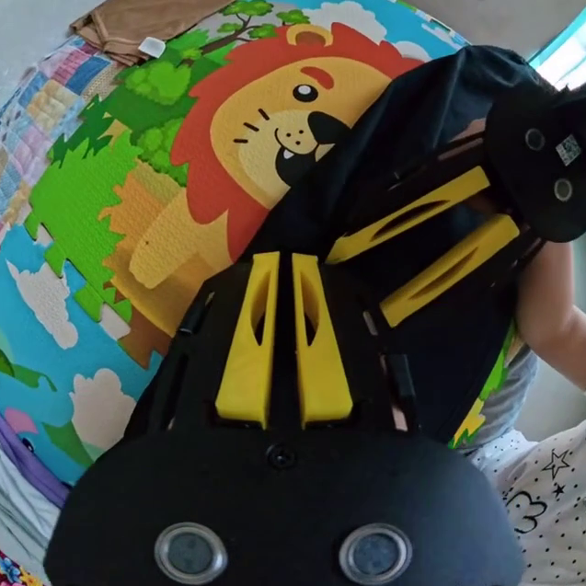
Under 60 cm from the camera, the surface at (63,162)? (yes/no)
Yes.
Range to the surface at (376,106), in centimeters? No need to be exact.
I'd estimate 25 cm.
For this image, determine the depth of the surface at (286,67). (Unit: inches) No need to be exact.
Close to 11 in.
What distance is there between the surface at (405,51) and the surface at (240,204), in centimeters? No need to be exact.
Roughly 38 cm in a straight line.
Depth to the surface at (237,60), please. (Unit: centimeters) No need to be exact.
Its depth is about 27 cm.
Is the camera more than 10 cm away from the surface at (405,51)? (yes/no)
Yes.
